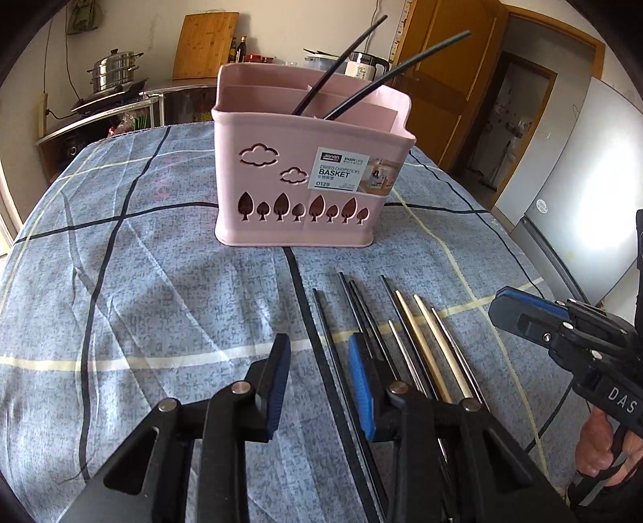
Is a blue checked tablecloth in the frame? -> yes
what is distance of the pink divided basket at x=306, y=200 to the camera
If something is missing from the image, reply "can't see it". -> roughly 0.183 m
